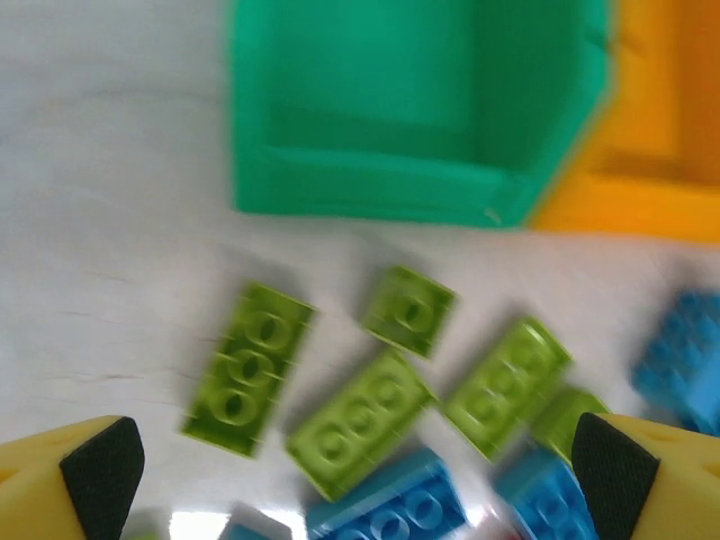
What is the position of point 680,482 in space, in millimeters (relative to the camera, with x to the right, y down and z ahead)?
(48, 31, 64)

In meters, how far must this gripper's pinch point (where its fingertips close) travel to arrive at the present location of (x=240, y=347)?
0.093

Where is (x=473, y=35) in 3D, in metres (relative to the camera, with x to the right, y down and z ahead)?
(0.060, -0.118, 0.218)

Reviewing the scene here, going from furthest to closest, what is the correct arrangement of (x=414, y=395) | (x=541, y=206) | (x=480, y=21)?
(x=480, y=21) → (x=414, y=395) → (x=541, y=206)

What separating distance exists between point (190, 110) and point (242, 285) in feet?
0.260

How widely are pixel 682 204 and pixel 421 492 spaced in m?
0.166

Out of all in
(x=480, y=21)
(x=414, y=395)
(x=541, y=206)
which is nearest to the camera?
(x=541, y=206)

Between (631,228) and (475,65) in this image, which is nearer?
(631,228)

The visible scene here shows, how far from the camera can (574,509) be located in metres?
0.199

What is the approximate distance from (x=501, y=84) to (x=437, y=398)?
0.143 meters

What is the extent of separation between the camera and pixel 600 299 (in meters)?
0.230

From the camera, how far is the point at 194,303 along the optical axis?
18.9cm

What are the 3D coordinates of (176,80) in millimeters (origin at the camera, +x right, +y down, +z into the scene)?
(-77, -83, 190)

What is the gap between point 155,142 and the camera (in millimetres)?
188

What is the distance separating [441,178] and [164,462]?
0.528 feet

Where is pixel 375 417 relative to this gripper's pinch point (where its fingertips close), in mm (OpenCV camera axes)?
(9, 28, 98)

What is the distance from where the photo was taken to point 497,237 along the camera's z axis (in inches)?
8.63

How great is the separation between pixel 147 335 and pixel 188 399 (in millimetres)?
32

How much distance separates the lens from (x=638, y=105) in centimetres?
23.6

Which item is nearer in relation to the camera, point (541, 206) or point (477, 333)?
point (541, 206)

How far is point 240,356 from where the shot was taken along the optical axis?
0.173m

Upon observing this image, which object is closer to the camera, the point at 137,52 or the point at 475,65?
the point at 137,52

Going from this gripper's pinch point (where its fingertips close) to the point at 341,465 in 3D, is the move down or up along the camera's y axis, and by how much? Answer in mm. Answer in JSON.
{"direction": "down", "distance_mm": 48}

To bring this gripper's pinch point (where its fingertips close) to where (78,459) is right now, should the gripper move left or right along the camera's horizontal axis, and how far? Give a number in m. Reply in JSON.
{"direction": "left", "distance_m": 0.047}

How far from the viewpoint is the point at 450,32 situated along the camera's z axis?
216 mm

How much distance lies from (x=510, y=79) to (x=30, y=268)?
214 millimetres

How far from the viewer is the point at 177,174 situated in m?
0.189
